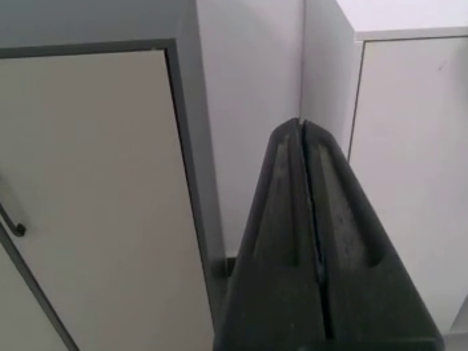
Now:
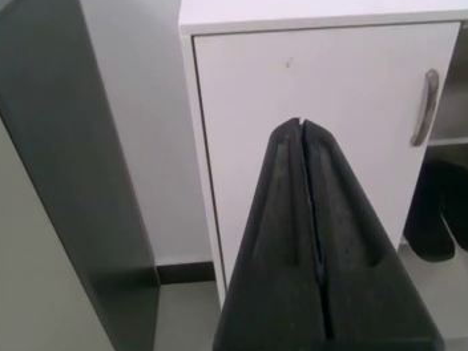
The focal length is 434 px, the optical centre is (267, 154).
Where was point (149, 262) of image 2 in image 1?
[222, 254]
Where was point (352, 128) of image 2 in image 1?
out of view
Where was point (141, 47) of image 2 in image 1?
[246, 49]
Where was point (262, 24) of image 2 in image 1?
[427, 33]
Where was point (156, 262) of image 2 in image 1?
[226, 254]
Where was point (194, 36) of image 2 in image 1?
[366, 42]
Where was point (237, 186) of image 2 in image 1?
[368, 178]
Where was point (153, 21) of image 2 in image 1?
[261, 26]
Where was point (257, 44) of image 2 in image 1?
[418, 50]
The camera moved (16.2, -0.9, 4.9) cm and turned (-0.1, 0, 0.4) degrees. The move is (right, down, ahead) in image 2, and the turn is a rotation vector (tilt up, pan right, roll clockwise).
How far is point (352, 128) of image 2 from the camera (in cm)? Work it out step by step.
In image 1: out of view, so can't triangulate
Depth by eye ~ 45.8 cm
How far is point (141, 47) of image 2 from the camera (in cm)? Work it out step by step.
In image 1: (246, 49)
Lens distortion: small
Corrected for the turn = (246, 49) rotated by (0.1, 0, -0.4) degrees = (245, 48)
Shift in x = 245 - 141 = 104 px
Pixels from centre = 245 - 267 = -22 px
Depth = (focal length * move right - pixels from centre * move ahead) / shift = (434 * 16.2 - (-22) * 4.9) / 104 = (7030.8 - (-107.8)) / 104 = 7138.6 / 104 = 68.6 cm
